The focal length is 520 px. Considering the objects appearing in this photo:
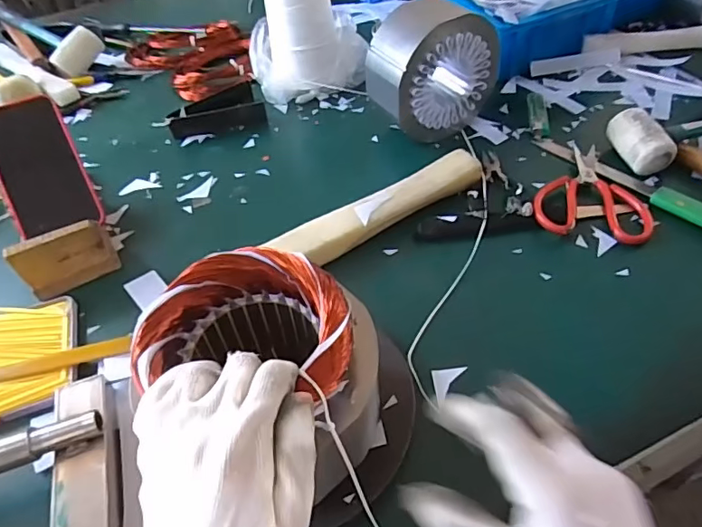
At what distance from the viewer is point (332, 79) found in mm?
723

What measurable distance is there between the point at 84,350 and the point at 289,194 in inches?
10.59

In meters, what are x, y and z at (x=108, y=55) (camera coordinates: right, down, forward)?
(-0.403, -0.345, 0.858)

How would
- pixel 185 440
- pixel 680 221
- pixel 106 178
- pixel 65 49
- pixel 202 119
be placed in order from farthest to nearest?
pixel 65 49 > pixel 202 119 > pixel 106 178 > pixel 680 221 > pixel 185 440

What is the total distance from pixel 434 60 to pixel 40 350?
486 millimetres

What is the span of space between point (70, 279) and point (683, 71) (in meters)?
0.78

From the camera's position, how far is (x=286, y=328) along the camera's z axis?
0.38 meters

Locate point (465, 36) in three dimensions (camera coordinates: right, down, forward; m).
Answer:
(0.125, -0.248, 0.559)

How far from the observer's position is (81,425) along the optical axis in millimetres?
383

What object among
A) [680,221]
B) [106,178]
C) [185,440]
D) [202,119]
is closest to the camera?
[185,440]

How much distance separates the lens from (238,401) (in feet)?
0.82

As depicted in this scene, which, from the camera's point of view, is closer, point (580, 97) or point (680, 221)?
point (680, 221)

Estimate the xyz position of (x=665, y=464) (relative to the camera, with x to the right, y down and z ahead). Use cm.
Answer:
(43.8, 27.9, 71.8)

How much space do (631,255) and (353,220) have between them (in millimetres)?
273

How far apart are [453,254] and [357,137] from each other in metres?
0.24

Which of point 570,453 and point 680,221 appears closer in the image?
point 570,453

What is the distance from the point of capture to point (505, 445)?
9.91 inches

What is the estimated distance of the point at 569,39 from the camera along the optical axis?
69.2cm

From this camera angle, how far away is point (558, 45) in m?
0.69

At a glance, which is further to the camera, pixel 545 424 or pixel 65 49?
pixel 65 49

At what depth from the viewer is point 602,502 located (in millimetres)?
229

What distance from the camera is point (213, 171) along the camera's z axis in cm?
64.3

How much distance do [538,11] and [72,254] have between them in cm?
62.2
